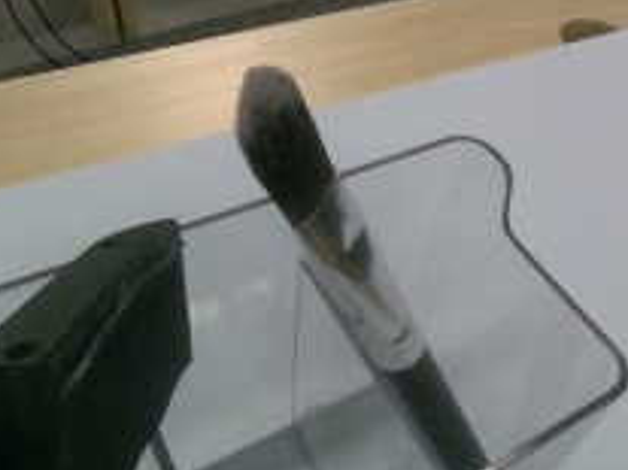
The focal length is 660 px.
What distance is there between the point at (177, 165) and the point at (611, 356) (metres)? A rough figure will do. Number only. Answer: 0.19
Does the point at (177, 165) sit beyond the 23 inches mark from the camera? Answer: No.
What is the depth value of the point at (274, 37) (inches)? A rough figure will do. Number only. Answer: 15
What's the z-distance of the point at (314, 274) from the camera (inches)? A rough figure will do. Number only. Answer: 6
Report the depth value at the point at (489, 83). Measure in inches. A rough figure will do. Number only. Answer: 13
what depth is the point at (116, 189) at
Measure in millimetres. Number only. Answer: 263
